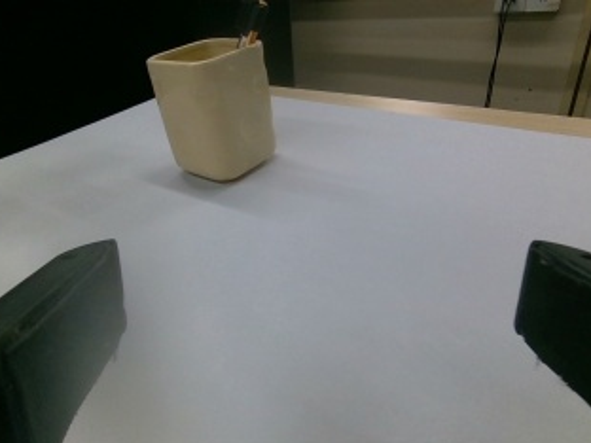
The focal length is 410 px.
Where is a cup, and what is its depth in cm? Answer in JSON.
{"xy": [207, 74], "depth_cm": 32.3}
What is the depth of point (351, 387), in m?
0.195
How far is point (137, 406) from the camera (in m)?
0.203
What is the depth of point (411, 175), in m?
0.349
